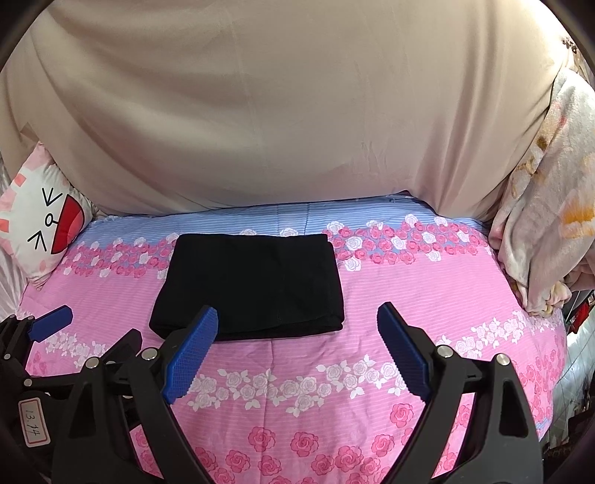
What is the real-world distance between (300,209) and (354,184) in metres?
0.138

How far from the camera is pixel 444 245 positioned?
45.5 centimetres

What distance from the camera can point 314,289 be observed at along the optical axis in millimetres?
383

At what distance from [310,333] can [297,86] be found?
0.384 m

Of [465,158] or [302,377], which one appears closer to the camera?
[302,377]

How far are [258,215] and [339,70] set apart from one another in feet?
1.147

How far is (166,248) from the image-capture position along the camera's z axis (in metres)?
0.448

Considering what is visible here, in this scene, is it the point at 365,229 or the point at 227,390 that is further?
the point at 365,229

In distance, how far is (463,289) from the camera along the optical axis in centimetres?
37.1

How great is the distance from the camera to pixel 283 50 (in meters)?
0.242

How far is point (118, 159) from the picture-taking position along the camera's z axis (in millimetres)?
305

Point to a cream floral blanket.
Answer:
[546, 208]

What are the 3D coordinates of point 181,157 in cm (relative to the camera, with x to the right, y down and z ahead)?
(-21.0, -15.8, 36.0)

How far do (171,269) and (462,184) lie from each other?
65.2 centimetres

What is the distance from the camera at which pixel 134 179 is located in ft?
1.190

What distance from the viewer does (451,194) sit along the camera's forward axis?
453mm

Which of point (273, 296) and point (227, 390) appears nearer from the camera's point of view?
point (227, 390)

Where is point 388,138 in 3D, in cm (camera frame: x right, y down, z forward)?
(18.0, -20.6, 38.9)
